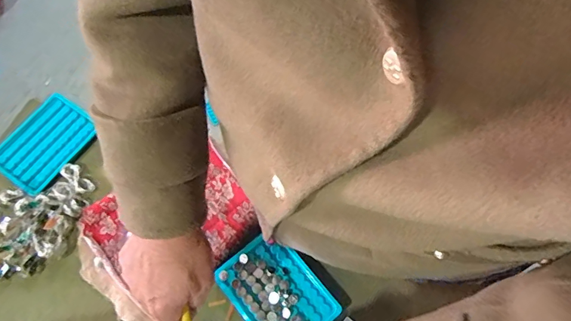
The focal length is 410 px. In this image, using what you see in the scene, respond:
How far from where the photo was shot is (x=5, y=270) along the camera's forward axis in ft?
1.651

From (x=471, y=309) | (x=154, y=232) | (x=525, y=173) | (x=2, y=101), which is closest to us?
(x=525, y=173)

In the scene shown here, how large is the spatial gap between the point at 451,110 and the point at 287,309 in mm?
363

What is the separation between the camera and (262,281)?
19.49 inches

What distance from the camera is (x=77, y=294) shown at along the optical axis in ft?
1.643

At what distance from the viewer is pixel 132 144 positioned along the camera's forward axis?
0.949 ft

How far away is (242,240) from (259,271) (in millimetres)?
47

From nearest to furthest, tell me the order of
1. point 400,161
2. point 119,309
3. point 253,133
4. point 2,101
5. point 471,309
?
point 400,161 → point 253,133 → point 471,309 → point 119,309 → point 2,101

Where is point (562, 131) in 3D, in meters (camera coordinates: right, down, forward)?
(0.100, -0.011, 0.149)

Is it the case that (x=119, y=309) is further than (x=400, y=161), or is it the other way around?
(x=119, y=309)

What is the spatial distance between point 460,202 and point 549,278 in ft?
0.507

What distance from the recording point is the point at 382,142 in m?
0.185

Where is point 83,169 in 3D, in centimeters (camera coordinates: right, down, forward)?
(-27.3, 1.1, 55.9)

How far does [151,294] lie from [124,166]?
0.119m

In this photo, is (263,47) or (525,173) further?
(263,47)

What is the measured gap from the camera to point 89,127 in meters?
0.585

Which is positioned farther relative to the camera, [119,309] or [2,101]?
[2,101]

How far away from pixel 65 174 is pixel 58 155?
0.117 ft

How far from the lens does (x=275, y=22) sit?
174 mm

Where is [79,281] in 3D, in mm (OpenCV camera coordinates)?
(-251, 146, 505)

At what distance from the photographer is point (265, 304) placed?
1.585 feet

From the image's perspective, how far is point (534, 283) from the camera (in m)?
0.272

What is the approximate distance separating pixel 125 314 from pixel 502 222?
0.444 m
